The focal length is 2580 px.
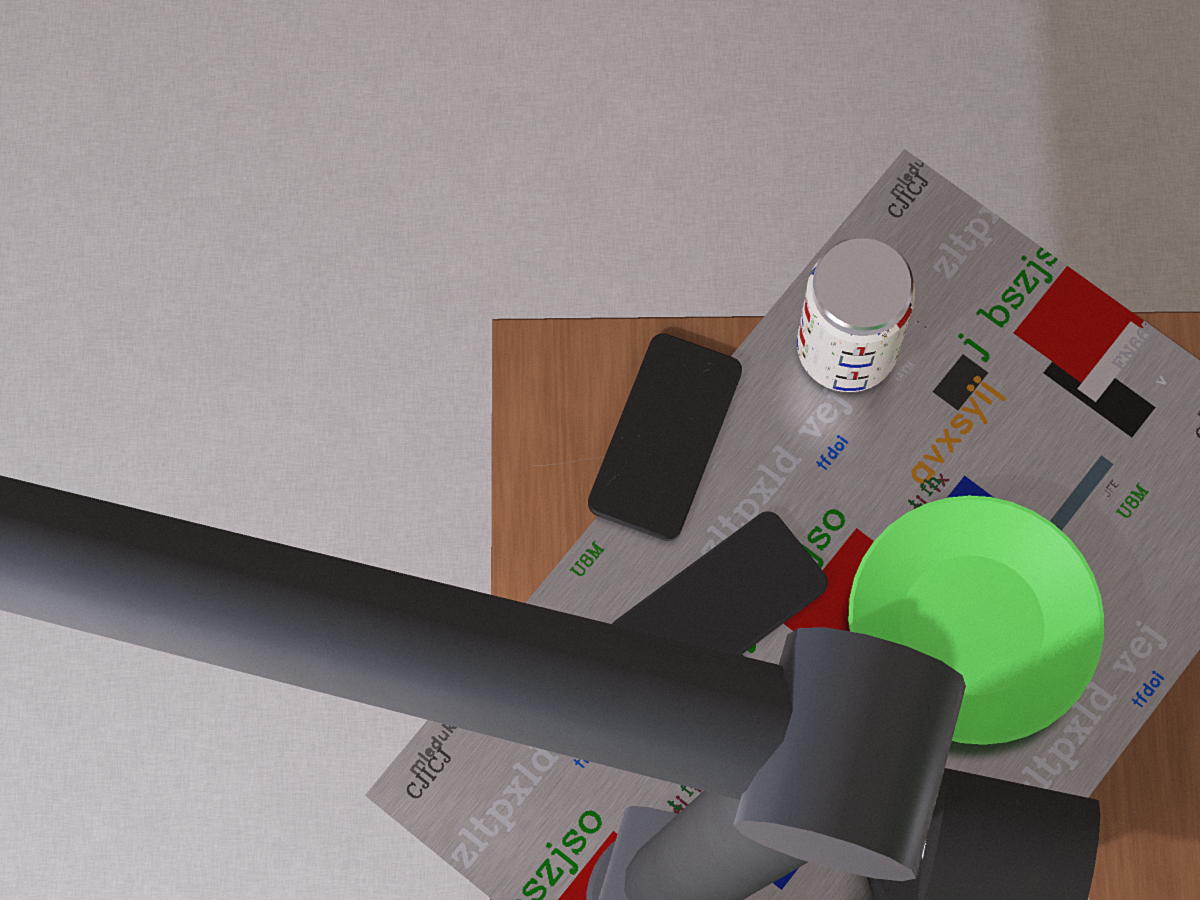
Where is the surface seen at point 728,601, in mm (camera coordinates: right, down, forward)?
(94, 111, 1893)

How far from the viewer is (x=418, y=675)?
1.173 metres

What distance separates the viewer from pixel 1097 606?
187.4cm

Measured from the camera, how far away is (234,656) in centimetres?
120.2

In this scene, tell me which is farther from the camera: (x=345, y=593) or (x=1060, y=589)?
(x=1060, y=589)

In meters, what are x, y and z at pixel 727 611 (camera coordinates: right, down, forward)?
(0.094, 0.118, 1.891)

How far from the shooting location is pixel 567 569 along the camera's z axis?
75.19 inches

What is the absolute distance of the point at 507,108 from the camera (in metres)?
2.803

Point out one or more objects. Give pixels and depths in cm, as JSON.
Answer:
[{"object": "jar", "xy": [855, 314], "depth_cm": 182.4}, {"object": "plate", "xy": [987, 609], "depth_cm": 189.5}]

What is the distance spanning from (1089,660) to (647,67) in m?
1.151

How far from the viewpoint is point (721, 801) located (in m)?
1.319

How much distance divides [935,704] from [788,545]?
0.773m

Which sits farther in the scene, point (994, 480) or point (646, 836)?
point (994, 480)

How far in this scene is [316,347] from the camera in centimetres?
272.3

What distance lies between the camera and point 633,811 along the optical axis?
5.713 ft

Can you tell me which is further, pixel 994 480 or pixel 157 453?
pixel 157 453

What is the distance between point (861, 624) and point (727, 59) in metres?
1.096

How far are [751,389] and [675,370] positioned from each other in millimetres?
59
